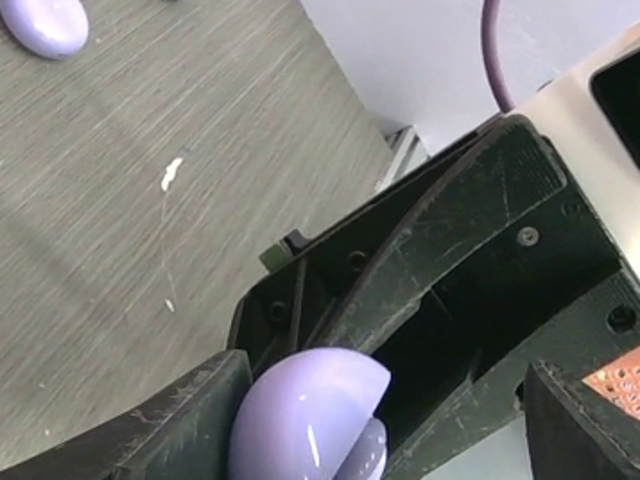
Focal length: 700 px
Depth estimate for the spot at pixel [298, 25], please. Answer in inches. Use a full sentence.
Seen from the camera, the spot at pixel [298, 25] lies at a depth of 26.1 inches.
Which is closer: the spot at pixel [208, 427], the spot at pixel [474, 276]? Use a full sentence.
Of the spot at pixel [208, 427] and the spot at pixel [474, 276], the lower depth value goes to the spot at pixel [208, 427].
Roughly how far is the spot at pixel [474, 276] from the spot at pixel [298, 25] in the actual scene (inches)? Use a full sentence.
The actual distance between the spot at pixel [474, 276] and the spot at pixel [298, 25] is close to 20.2 inches.
